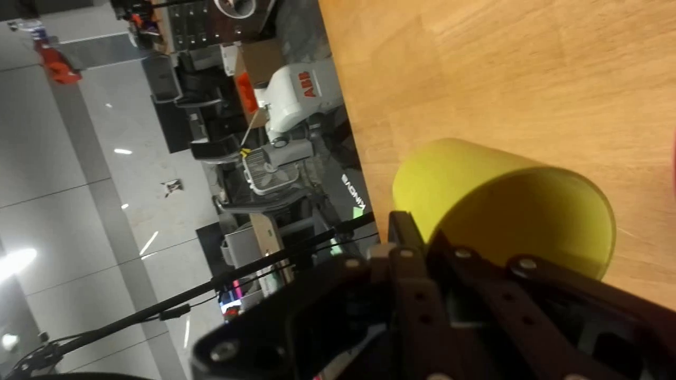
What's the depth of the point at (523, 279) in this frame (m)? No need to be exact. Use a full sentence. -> The z-distance from the camera to the point at (523, 279) is 0.1 m.
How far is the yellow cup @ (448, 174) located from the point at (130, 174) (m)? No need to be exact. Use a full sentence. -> The direct distance between the yellow cup @ (448, 174) and the point at (130, 174) works out to 5.6 m.
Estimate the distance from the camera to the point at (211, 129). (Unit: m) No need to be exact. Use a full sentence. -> Relative to the camera, the point at (211, 129) sits at a depth of 5.4 m.
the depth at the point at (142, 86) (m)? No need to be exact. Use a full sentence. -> Looking through the camera, the point at (142, 86) is about 4.9 m away.
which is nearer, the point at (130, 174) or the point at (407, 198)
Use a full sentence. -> Between the point at (130, 174) and the point at (407, 198), the one closer to the camera is the point at (407, 198).
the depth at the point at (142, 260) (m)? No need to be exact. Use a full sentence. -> Relative to the camera, the point at (142, 260) sits at a depth of 5.1 m.
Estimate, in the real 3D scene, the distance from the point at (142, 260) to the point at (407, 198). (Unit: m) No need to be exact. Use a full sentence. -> The segment joining the point at (142, 260) and the point at (407, 198) has a length of 5.7 m.
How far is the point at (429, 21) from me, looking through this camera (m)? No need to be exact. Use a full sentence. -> From where the picture was taken, the point at (429, 21) is about 0.4 m away.
